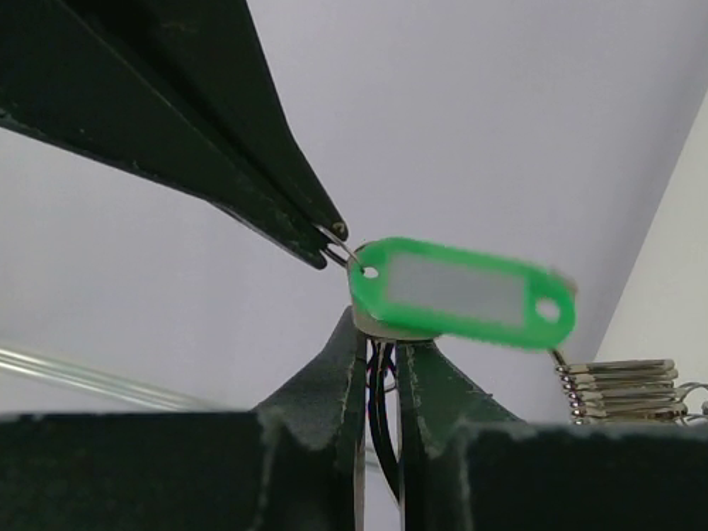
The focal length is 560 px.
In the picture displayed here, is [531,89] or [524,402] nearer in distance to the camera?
[531,89]

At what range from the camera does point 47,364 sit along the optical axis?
3.253ft

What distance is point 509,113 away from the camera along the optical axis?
659 mm

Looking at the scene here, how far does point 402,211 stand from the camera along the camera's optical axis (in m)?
0.740

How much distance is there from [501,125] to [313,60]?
24.6 centimetres

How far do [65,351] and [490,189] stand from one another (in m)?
0.758

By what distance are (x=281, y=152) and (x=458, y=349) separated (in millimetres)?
739

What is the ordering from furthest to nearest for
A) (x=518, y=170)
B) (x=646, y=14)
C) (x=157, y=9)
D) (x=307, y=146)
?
1. (x=307, y=146)
2. (x=518, y=170)
3. (x=646, y=14)
4. (x=157, y=9)

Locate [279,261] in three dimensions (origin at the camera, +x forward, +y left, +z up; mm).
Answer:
(812, 106, 7)

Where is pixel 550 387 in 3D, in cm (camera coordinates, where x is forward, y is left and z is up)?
(80.8, -29.0, -18.0)

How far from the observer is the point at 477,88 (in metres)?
0.654

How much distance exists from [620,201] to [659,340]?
0.650 ft

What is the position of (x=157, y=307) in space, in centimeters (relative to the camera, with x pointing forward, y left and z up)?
(89.2, 30.6, -6.6)

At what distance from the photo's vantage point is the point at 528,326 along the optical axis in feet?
0.348

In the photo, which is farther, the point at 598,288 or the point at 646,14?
the point at 598,288

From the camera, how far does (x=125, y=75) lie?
0.087m

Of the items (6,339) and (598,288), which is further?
(6,339)

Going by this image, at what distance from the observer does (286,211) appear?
113 millimetres

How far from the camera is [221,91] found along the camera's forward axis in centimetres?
9.6

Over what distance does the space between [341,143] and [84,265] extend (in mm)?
465

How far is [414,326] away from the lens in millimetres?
113

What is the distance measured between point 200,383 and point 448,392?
2.994 feet

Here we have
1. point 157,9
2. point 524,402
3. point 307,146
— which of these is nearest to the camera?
point 157,9
